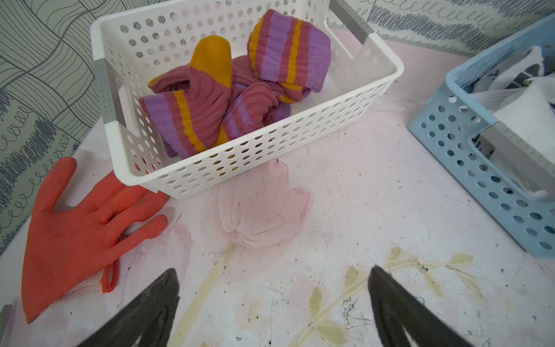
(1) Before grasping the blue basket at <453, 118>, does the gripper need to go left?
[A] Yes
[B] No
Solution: B
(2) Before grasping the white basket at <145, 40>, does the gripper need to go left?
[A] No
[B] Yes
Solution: B
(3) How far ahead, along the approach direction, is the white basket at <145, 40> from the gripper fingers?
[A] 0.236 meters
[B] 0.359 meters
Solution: A
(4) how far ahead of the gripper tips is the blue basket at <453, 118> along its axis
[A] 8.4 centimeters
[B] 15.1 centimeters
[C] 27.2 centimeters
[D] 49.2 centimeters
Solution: B
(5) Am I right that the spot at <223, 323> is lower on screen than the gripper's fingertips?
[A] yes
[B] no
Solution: A
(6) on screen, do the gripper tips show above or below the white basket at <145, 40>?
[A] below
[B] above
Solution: A
